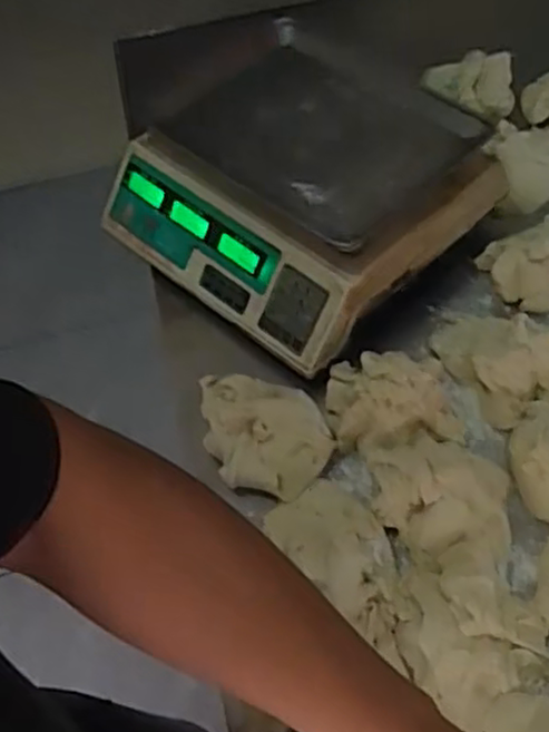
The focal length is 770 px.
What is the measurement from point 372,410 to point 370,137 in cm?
31.5

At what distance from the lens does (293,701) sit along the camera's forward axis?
1.131 feet

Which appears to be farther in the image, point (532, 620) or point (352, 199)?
point (352, 199)

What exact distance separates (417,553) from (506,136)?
0.53 meters

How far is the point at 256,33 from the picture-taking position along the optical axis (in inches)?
39.33

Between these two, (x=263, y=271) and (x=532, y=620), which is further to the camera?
(x=263, y=271)

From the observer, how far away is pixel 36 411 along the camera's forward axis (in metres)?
0.36

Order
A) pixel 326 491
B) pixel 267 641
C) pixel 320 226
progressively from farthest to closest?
pixel 320 226 → pixel 326 491 → pixel 267 641

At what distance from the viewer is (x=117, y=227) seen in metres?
0.95

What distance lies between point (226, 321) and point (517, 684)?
47.7 cm

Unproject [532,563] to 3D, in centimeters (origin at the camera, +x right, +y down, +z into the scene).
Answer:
(22.6, 17.2, 62.9)

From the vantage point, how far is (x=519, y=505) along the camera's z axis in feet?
2.19

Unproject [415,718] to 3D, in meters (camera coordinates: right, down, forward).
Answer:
(0.068, 0.171, 0.350)

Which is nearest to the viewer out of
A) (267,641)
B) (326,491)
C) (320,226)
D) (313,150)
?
(267,641)

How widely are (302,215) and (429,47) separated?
428 mm

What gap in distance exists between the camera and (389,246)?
0.75 metres

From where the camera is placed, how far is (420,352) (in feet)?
2.59

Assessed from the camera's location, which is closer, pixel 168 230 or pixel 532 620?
pixel 532 620

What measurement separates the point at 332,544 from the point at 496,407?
22.3 cm

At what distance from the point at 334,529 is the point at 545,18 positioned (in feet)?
2.98

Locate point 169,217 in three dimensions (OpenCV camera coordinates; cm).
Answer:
(-10.4, -15.6, 89.2)

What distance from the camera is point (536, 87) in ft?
3.21

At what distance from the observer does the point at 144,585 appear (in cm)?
35.2
